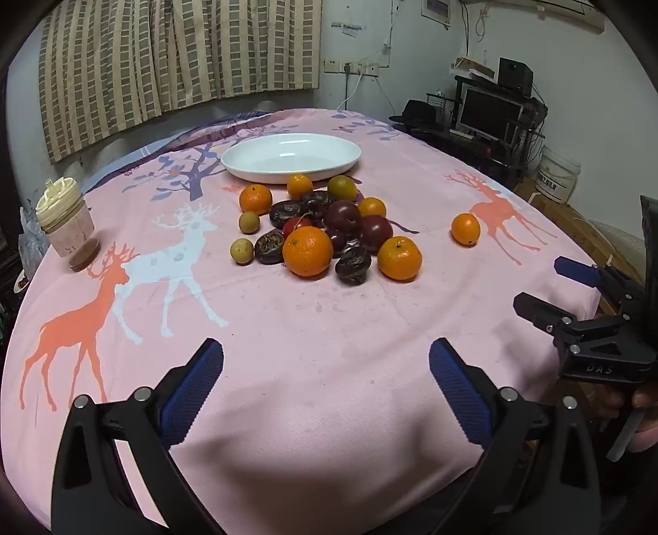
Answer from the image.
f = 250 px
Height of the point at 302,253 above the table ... 0.028 meters
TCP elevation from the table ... 0.051 meters
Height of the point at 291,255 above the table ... 0.024 meters
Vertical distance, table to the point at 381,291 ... 0.000 meters
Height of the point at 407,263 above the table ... 0.018 meters
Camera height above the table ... 0.167 meters
